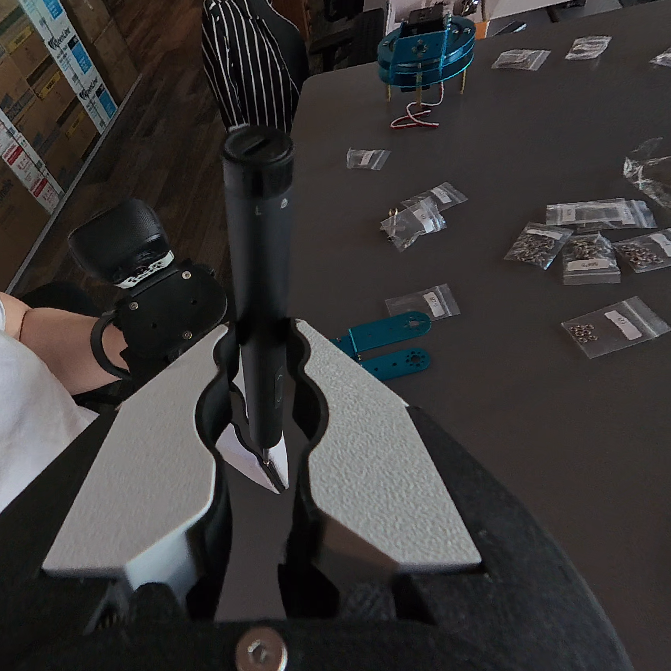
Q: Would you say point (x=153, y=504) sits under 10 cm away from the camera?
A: Yes.
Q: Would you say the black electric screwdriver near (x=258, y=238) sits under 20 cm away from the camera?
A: Yes.
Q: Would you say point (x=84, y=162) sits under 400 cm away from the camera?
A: Yes.
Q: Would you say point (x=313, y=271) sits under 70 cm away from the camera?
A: Yes.
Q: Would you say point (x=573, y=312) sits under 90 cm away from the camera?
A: Yes.
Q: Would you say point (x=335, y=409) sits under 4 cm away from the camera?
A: No.
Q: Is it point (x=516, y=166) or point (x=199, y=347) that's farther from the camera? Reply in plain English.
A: Point (x=516, y=166) is the farther one.
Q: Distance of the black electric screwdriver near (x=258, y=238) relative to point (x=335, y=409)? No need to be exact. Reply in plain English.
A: It's about 5 cm.
